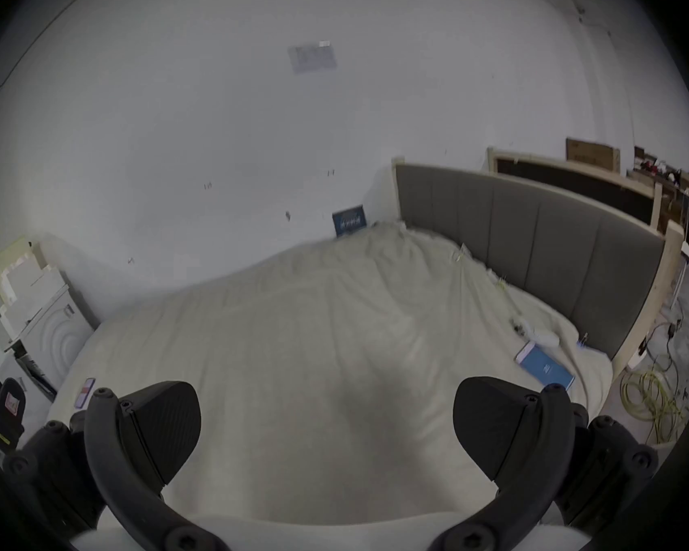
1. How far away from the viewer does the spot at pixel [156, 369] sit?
55.3 centimeters
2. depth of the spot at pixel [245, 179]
98.6 centimeters
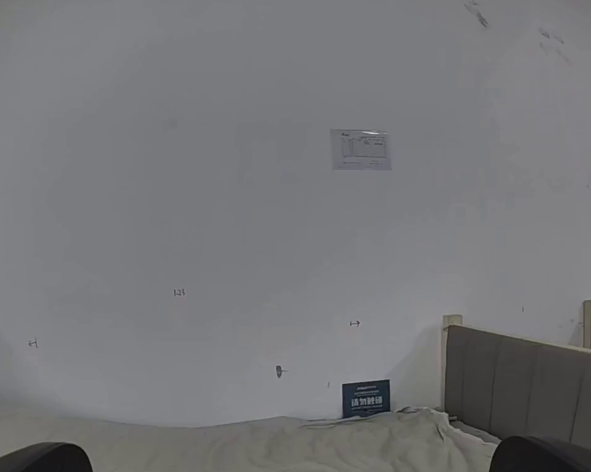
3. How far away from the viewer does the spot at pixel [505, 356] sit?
76.0 centimeters
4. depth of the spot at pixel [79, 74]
126.1 centimeters
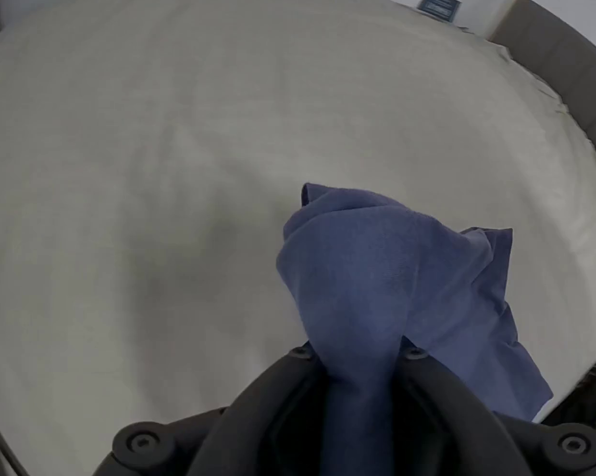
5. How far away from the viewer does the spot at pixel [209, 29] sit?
34.4 centimeters
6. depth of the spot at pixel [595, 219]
32.5 centimeters
